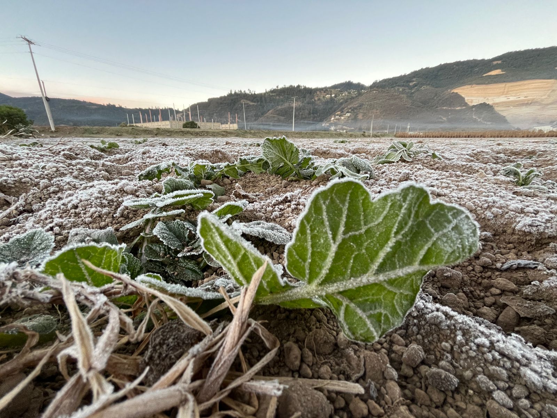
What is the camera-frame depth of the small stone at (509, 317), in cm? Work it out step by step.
Edges: (516, 311), (501, 328)
Physical size across the view ≈ 1.7 cm
Size in pixels = √((516 − 501)² + (328 − 311)²) = 23 px
Focal length ≈ 290 px
Depth = focal length × physical size ÷ size in pixels = 290 × 1.7 ÷ 23 = 21.4 cm
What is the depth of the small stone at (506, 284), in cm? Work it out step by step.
Edges: (491, 282), (517, 286)
Physical size across the view ≈ 2.3 cm
Size in pixels = √((517 − 491)² + (286 − 282)²) = 26 px
Depth = focal length × physical size ÷ size in pixels = 290 × 2.3 ÷ 26 = 25.7 cm
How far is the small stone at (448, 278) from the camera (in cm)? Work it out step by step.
Edges: (435, 275), (462, 275)
Physical size across the view ≈ 2.4 cm
Size in pixels = 462 − 435 = 27 px
Depth = focal length × physical size ÷ size in pixels = 290 × 2.4 ÷ 27 = 25.8 cm
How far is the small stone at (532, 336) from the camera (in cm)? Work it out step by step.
Edges: (515, 331), (544, 329)
Physical size across the view ≈ 2.1 cm
Size in pixels = √((544 − 515)² + (331 − 329)²) = 29 px
Depth = focal length × physical size ÷ size in pixels = 290 × 2.1 ÷ 29 = 21.0 cm
